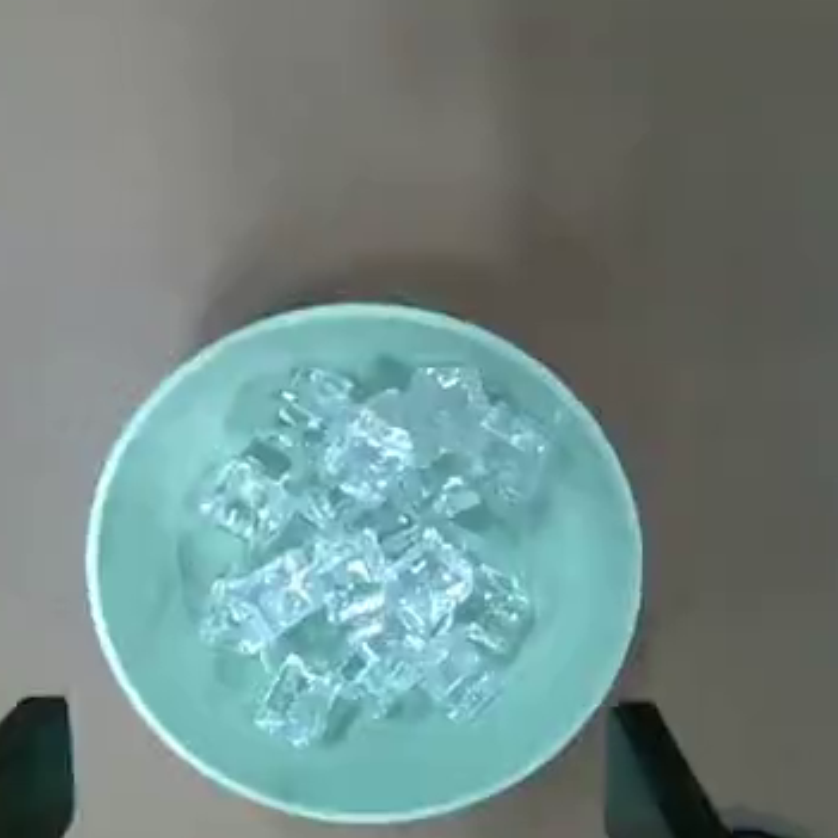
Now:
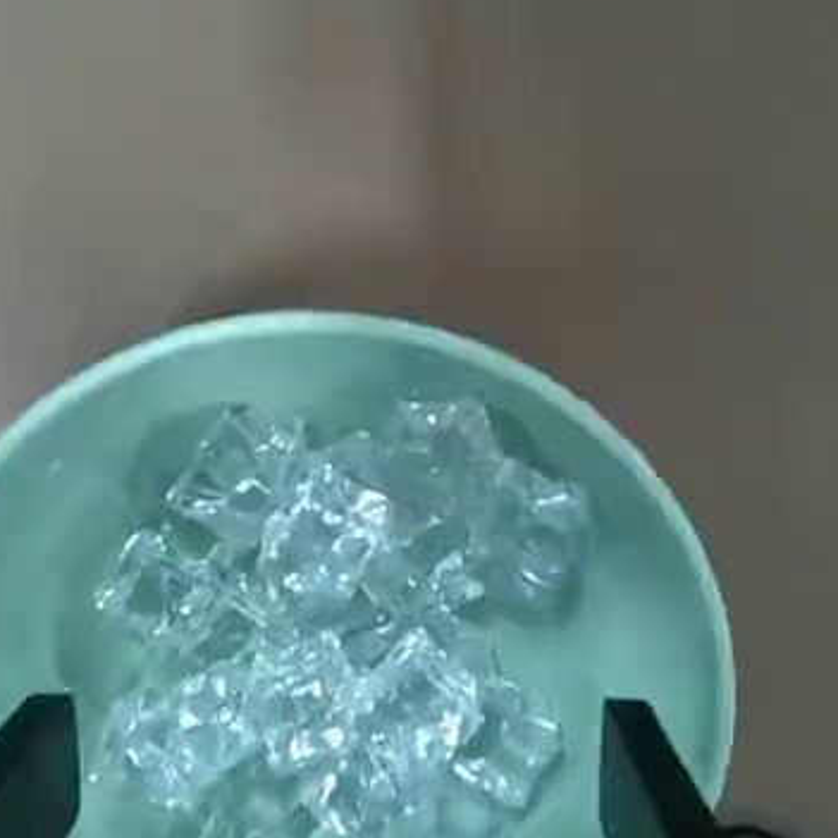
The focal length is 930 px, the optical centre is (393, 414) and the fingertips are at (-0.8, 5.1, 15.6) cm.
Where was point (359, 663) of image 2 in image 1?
[389, 553]
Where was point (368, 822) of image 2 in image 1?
[397, 662]
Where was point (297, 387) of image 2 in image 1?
[349, 356]
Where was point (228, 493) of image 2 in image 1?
[299, 429]
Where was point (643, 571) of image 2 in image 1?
[586, 486]
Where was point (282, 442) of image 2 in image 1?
[337, 396]
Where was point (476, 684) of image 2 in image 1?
[472, 567]
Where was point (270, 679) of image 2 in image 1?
[327, 561]
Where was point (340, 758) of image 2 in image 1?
[376, 617]
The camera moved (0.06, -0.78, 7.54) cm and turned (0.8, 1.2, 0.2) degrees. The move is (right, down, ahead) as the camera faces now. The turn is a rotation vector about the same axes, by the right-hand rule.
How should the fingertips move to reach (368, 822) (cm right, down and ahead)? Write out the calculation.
Same point in image 1: (397, 662)
Lens distortion: small
Without the rotation = (397, 662) rotated by (-0.8, -1.2, -0.2) degrees = (378, 676)
Shift in y = 676 - 822 = -146 px
Pixels from centre = 676 - 414 = 262 px
Depth = (focal length × move down - pixels from centre × move ahead) / shift = (930 × (-0.78) - 262 × 7.54) / (-146) = (-725.4 - 1975.48) / (-146) = -2700.88 / (-146) = 18.5 cm
Right of the camera = (x - centre x) × depth / focal length = (368 - 393) × 18.5 / 930 = -0.5 cm
Down from the camera = (y - centre y) × depth / focal length = (822 - 414) × 18.5 / 930 = 8.1 cm
From the fingertips = (right, down, depth) - fingertips = (-0.5, 8.1, 18.5) - (-0.8, 5.1, 15.6) = (0.3, 3.0, 2.9) cm
If I closed now, would that point be between the fingertips? no
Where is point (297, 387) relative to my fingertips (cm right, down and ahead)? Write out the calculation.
Same point in image 1: (349, 356)
Lens distortion: small
Without the rotation = (349, 356) rotated by (-0.8, -1.2, -0.2) degrees = (329, 369)
Shift in x = 329 - 297 = 32 px
Pixels from centre = 329 - 393 = -64 px
Depth = (focal length × move right - pixels from centre × move ahead) / shift = (930 × 0.06 - (-64) × 7.54) / 32 = (55.8 - (-482.56)) / 32 = 538.36 / 32 = 16.8 cm
Right of the camera = (x - centre x) × depth / focal length = (297 - 393) × 16.8 / 930 = -1.7 cm
Down from the camera = (y - centre y) × depth / focal length = (387 - 414) × 16.8 / 930 = -0.5 cm
From the fingertips = (right, down, depth) - fingertips = (-1.7, -0.5, 16.8) - (-0.8, 5.1, 15.6) = (-0.9, -5.6, 1.2) cm
If I closed now, would that point be between the fingertips? no
